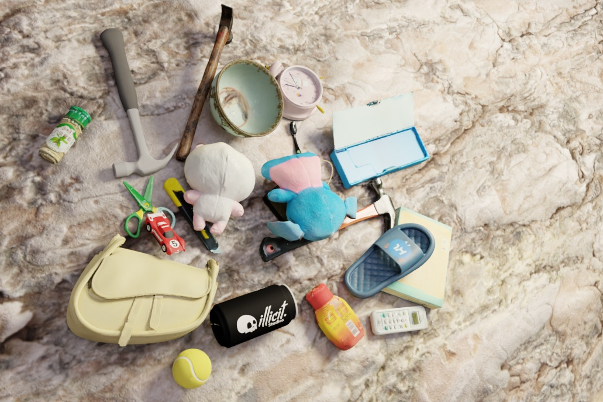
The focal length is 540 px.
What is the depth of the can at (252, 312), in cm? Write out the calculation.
Edges: (212, 329), (295, 300)
Actual size ≈ 16.2 cm
Apparent size = √((295 - 212)² + (329 - 300)²) = 88 px
Depth = focal length × actual size / apparent size = 540 × 16.2 / 88 = 99.4 cm
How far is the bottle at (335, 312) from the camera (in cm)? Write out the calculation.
Edges: (312, 288), (355, 344)
Actual size ≈ 14.0 cm
Apparent size = √((355 - 312)² + (344 - 288)²) = 71 px
Depth = focal length × actual size / apparent size = 540 × 14.0 / 71 = 106.5 cm
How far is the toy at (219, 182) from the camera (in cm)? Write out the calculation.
Edges: (219, 142), (219, 235)
Actual size ≈ 17.7 cm
Apparent size = 235 - 142 = 93 px
Depth = focal length × actual size / apparent size = 540 × 17.7 / 93 = 102.8 cm
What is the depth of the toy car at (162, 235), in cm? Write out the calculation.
Edges: (151, 213), (176, 253)
Actual size ≈ 8.5 cm
Apparent size = √((176 - 151)² + (253 - 213)²) = 47 px
Depth = focal length × actual size / apparent size = 540 × 8.5 / 47 = 97.7 cm
